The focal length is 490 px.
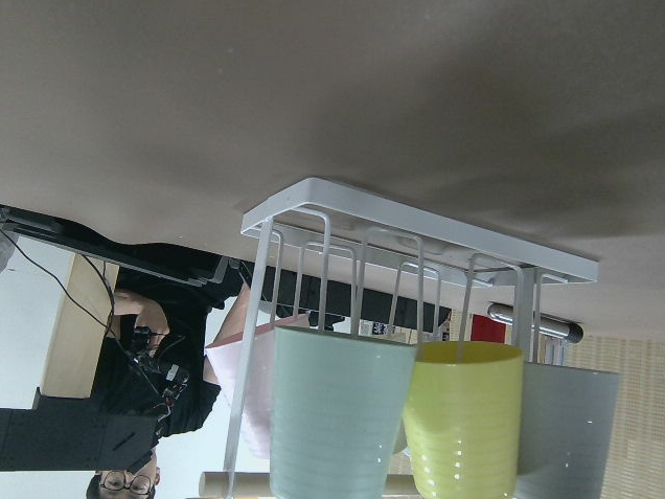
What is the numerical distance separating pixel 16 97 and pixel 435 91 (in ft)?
0.584

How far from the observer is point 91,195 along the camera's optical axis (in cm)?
37.9

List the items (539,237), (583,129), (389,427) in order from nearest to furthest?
1. (583,129)
2. (389,427)
3. (539,237)

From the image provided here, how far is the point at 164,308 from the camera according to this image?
1.565 metres

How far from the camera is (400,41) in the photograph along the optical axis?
0.130m

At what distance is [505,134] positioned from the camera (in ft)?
0.567

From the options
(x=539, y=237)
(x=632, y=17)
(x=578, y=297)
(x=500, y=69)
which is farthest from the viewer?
(x=578, y=297)

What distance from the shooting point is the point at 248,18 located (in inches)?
5.13

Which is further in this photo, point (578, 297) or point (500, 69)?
point (578, 297)

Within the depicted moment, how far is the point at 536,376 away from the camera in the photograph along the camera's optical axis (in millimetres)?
284

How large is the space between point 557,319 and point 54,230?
0.686 metres

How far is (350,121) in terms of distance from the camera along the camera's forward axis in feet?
0.596

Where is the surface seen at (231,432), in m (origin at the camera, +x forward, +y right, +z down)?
(0.277, -0.058, 0.105)

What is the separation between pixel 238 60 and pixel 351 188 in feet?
0.375

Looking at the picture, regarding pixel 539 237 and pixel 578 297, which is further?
pixel 578 297

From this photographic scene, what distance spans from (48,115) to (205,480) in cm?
20.5

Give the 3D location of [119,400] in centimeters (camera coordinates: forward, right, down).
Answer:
(117.3, -51.4, 36.4)

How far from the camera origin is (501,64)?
13.3cm

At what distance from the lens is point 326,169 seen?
23.8 centimetres

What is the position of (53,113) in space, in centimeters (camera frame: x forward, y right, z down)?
(22.1, -12.7, -6.2)

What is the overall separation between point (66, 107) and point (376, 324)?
27.92 inches

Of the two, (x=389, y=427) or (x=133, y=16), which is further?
(x=389, y=427)

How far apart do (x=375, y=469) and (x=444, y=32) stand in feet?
0.623
